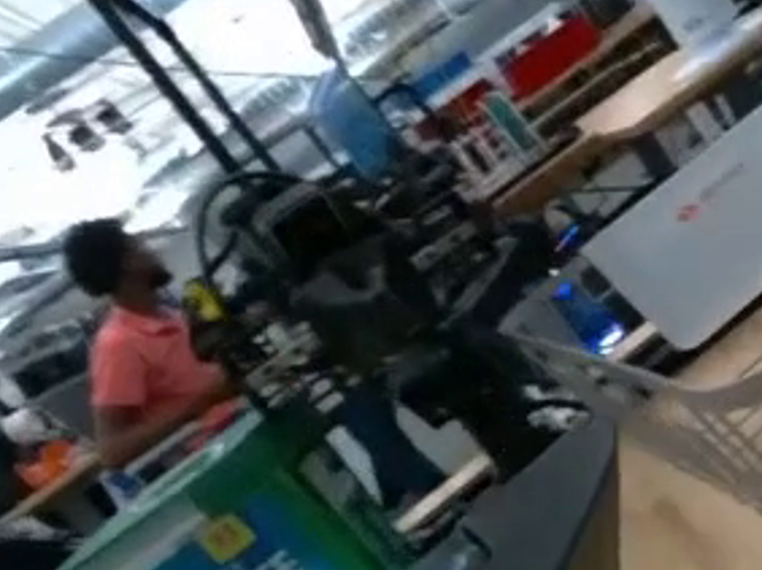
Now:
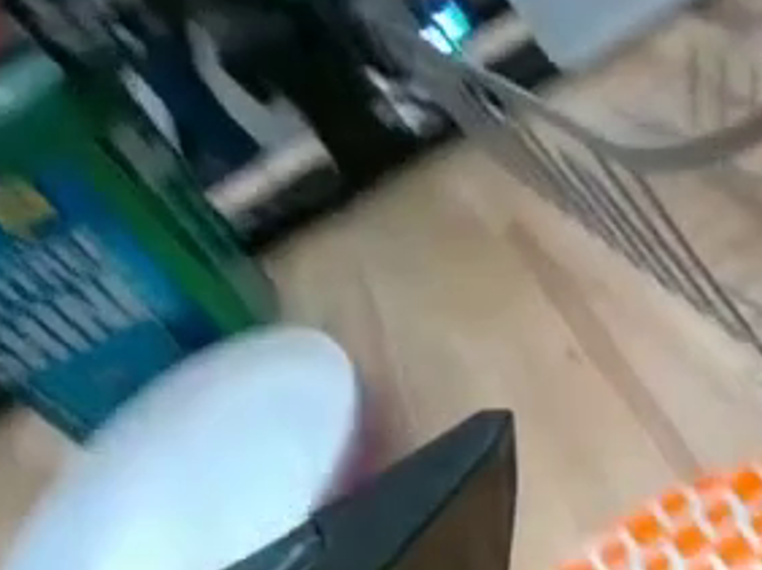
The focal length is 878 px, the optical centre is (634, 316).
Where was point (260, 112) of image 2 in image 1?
[426, 432]
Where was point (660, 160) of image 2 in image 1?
[734, 399]
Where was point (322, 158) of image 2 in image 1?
[488, 467]
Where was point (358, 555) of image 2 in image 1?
on the gripper
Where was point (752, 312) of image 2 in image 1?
out of view
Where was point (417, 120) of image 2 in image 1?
[567, 419]
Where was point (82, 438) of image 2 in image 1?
out of view
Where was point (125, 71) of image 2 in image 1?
[312, 413]
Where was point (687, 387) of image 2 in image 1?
out of view
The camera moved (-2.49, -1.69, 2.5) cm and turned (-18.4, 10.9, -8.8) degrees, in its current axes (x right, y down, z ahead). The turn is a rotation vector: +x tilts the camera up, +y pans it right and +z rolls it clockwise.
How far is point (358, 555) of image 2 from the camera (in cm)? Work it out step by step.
Same point in image 1: it moves with the camera, so can't triangulate
Estimated depth ≈ 6.8 cm
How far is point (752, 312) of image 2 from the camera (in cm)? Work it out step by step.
Same point in image 1: out of view, so can't triangulate
Estimated depth ≈ 40.1 cm
